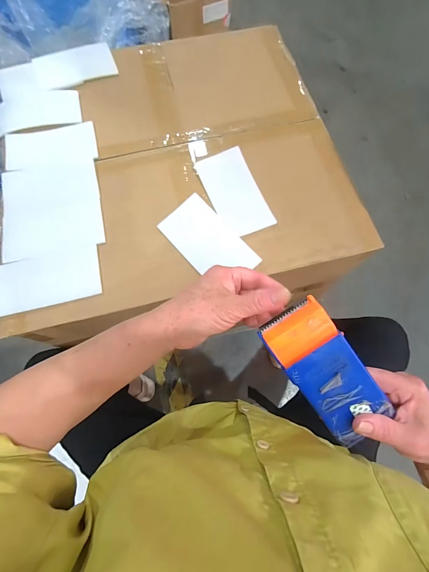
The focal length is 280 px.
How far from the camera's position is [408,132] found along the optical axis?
1216 millimetres

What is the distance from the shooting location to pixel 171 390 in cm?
86.6

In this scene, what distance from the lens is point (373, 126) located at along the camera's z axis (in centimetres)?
120.8

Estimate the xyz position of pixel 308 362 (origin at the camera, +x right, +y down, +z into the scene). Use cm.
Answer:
(8.0, 6.5, 24.1)

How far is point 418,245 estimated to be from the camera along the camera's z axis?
3.377 ft

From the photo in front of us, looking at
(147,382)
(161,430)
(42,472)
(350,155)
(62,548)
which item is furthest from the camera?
(350,155)

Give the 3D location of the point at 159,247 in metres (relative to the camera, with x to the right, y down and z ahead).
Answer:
(-0.080, -0.056, 0.411)

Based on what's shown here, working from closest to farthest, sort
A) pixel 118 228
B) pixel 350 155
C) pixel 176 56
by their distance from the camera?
pixel 118 228 < pixel 176 56 < pixel 350 155

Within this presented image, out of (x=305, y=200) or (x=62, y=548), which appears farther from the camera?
(x=305, y=200)

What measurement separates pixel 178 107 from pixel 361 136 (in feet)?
3.233

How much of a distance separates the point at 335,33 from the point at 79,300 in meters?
1.822

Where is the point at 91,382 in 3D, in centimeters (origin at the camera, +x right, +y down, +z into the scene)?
(-10.2, 8.0, 23.2)

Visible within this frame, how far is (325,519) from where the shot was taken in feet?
0.587

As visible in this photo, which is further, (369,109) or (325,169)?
(369,109)

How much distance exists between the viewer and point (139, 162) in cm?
46.8

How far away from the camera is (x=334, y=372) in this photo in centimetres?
24.1

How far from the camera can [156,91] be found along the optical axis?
53.1 centimetres

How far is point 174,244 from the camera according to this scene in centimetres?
40.7

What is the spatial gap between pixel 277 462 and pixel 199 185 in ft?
1.239

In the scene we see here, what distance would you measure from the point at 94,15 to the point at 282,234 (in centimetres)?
90.0

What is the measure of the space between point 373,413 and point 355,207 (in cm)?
30.4

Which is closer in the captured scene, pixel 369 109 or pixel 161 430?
pixel 161 430

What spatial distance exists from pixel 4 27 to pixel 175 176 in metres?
0.973
